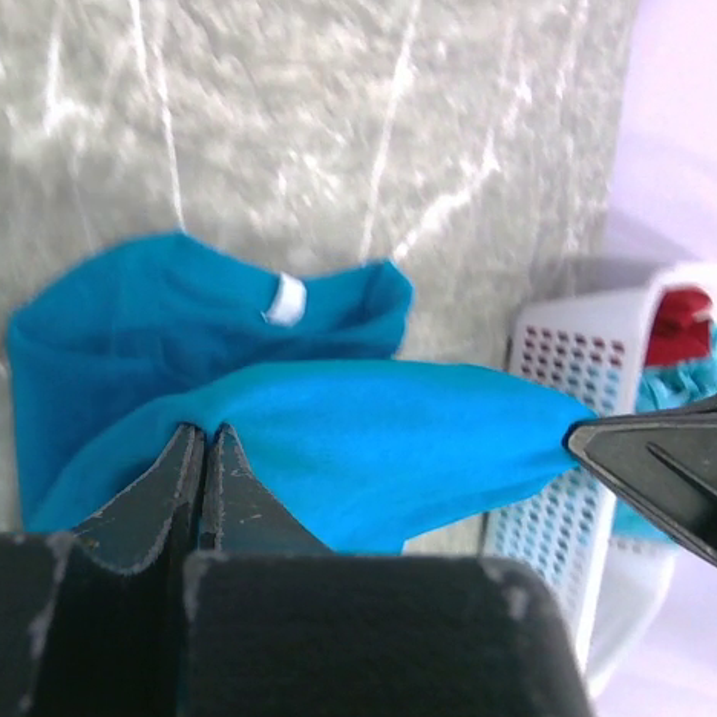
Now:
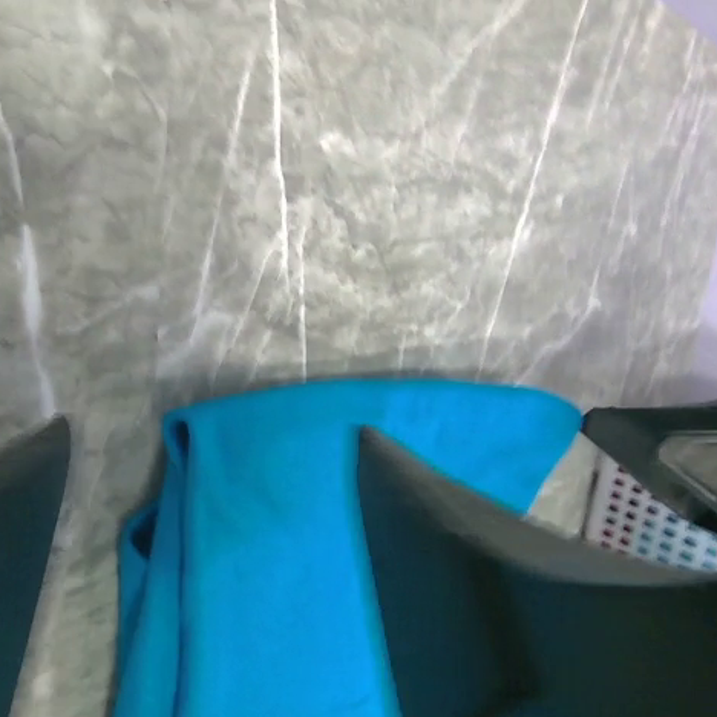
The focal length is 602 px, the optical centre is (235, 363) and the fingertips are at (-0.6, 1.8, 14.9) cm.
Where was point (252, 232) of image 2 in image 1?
[101, 23]
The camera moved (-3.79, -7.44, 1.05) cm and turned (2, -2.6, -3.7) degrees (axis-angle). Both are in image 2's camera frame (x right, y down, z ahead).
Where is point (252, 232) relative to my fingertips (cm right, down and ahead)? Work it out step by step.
Same point in image 1: (101, 23)
Lens distortion: small
Corrected for the turn = (101, 23) rotated by (-2, 2.6, 3.7) degrees = (152, 46)
Disparity in y = 46 - 232 = -186 px
Pixels from centre = 46 - 363 = -317 px
Depth = (focal length * move down - pixels from centre * move ahead) / disparity = (602 * (-7.44) - (-317) * 1.05) / (-186) = (-4478.88 - (-332.85)) / (-186) = -4146.03 / (-186) = 22.3 cm
Right of the camera = (x - centre x) * depth / focal length = (252 - 235) * 22.3 / 602 = 0.6 cm
Down from the camera = (y - centre y) * depth / focal length = (232 - 363) * 22.3 / 602 = -4.9 cm
From the fingertips = (right, down, depth) - fingertips = (0.6, -4.9, 22.3) - (-0.6, 1.8, 14.9) = (1.2, -6.7, 7.4) cm
Between the fingers? no
